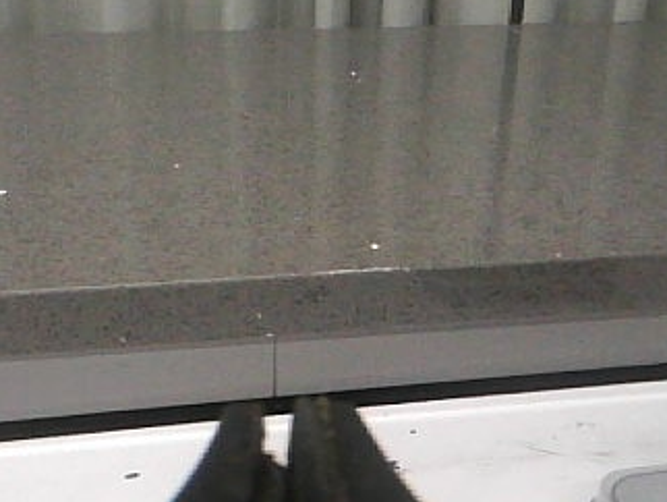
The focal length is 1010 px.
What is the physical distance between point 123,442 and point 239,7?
699 millimetres

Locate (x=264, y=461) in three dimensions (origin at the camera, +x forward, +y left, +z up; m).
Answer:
(0.108, 0.007, -0.022)

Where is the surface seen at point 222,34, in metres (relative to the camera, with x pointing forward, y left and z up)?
(1.155, 0.127, 0.247)

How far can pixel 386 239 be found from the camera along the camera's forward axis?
2.077 feet

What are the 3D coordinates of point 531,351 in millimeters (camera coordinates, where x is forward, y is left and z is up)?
(650, -125, -64)

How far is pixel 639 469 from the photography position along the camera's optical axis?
1.711 ft

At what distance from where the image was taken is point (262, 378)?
2.005ft

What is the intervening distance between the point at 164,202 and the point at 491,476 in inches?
10.89

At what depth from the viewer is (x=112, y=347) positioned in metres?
0.576

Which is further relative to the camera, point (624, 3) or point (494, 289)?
point (624, 3)

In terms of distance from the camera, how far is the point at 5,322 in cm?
55.4

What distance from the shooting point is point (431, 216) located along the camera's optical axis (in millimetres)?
667

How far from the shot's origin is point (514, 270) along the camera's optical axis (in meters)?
0.610

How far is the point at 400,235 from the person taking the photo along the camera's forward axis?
0.637 meters

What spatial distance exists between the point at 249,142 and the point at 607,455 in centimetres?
36.7

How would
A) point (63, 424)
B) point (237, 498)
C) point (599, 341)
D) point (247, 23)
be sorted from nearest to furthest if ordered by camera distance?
point (237, 498) < point (63, 424) < point (599, 341) < point (247, 23)

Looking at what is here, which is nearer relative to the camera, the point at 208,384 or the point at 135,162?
the point at 208,384

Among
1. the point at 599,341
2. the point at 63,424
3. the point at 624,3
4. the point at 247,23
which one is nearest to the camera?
the point at 63,424

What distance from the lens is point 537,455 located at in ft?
1.946

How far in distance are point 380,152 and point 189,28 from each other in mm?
498

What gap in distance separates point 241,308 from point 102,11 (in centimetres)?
66.3

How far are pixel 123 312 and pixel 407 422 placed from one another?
0.184m

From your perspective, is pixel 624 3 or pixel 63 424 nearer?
pixel 63 424
